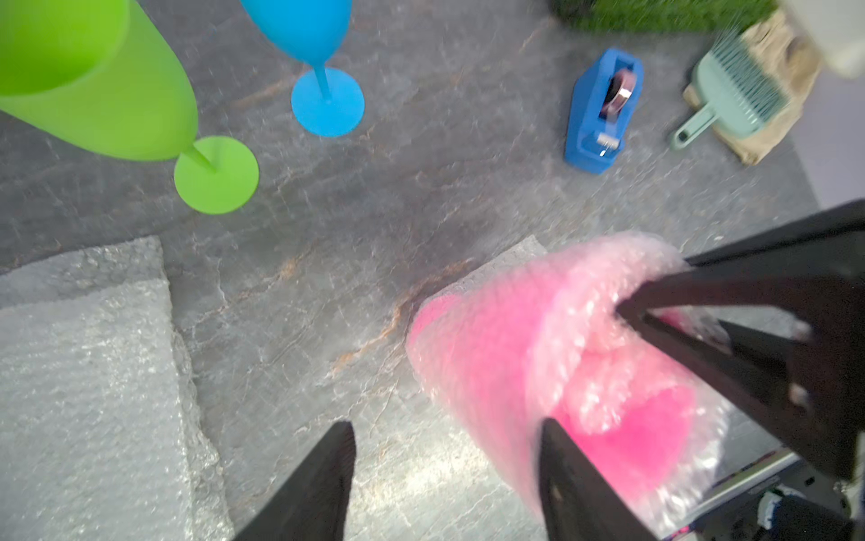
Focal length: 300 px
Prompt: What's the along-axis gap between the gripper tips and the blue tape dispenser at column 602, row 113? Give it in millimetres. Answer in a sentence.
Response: In the gripper's forward direction, the gap from the tips to the blue tape dispenser at column 602, row 113 measures 312 millimetres.

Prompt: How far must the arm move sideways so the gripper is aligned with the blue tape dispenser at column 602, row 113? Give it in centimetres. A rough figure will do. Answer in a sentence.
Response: In the left-right direction, the blue tape dispenser at column 602, row 113 is displaced from the claw by 19 centimetres right.

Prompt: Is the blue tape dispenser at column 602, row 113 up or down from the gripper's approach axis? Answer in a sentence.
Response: In the tool frame, pointing straight at the blue tape dispenser at column 602, row 113 requires the gripper to move up.

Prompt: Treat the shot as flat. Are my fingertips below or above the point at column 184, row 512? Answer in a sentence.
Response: In the shot, the fingertips are above the point at column 184, row 512.

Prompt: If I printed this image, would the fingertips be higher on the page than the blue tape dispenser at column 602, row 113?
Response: No.

